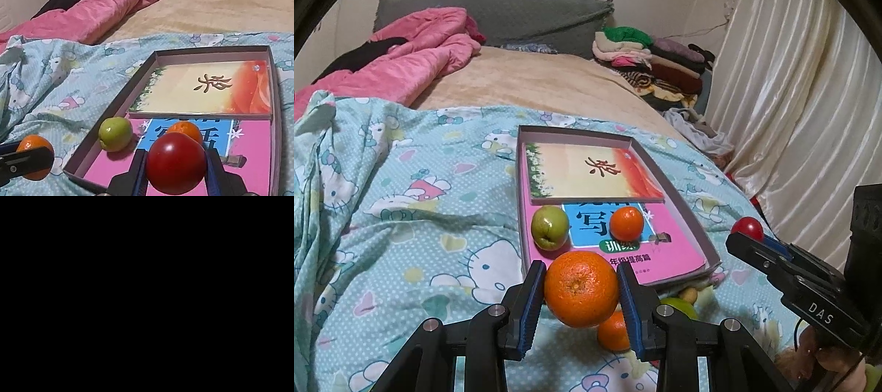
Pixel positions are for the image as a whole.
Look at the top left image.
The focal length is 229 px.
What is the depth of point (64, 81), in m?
0.492
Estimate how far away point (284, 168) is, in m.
0.211
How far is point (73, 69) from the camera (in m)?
0.533
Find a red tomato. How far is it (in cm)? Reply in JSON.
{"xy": [175, 158], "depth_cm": 10.0}
